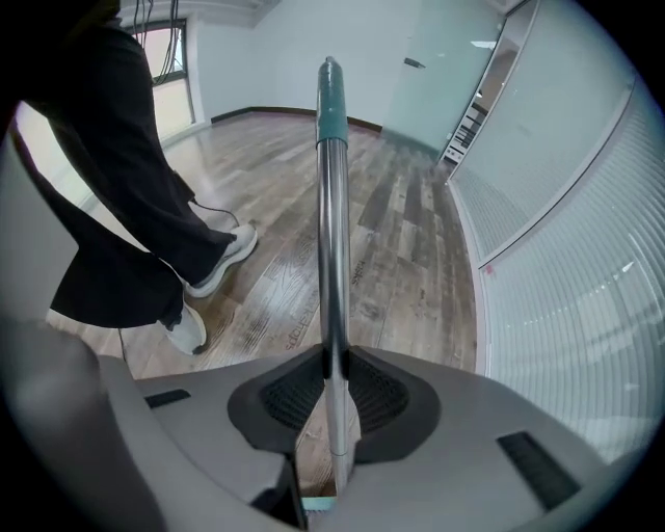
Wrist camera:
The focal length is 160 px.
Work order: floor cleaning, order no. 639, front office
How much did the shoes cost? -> Can't tell from the photo.
Say the depth of pixel <310, 310>. -> Approximately 418 mm.
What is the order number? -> The order number is 639.
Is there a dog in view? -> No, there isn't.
From where the camera sits, does pixel <353, 136> lie nearer than the wooden floor located at <406, 239>? Return a boolean. -> false
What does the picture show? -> A gripper holds a metal pole with a teal end in a room with wood-look flooring and glass panels, while someone in black trousers and white shoes stands to the left.
